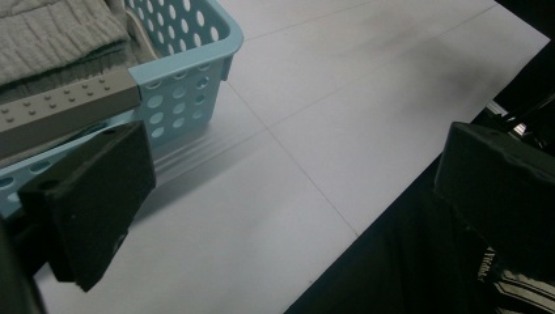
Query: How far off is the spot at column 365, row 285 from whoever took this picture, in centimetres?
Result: 24.5 centimetres
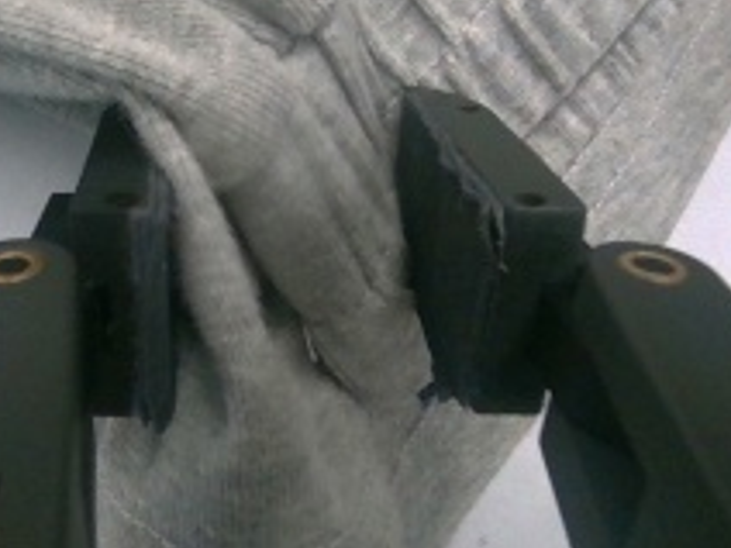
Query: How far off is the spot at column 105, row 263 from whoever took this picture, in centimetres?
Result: 6.5 centimetres
